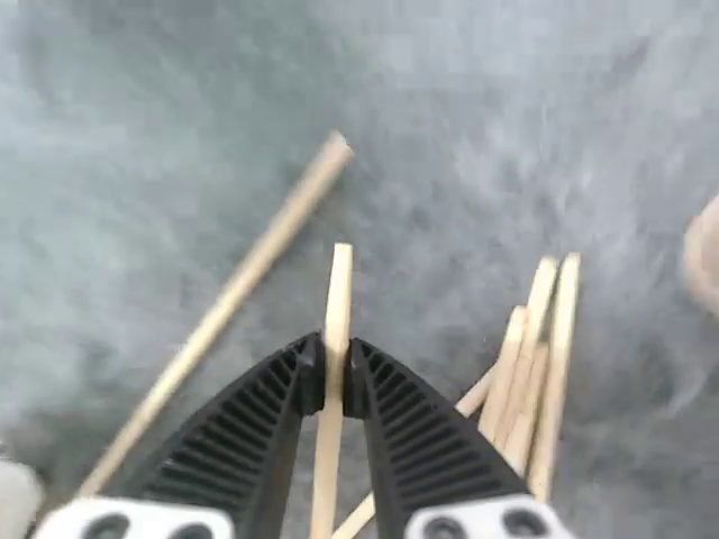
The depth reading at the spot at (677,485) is 15.8 centimeters.
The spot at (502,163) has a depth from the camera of 16.3 centimeters.
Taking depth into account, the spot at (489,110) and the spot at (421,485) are 12.1 centimeters apart.
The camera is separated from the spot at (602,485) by 16.1 centimeters.
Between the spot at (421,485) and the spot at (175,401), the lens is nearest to the spot at (421,485).
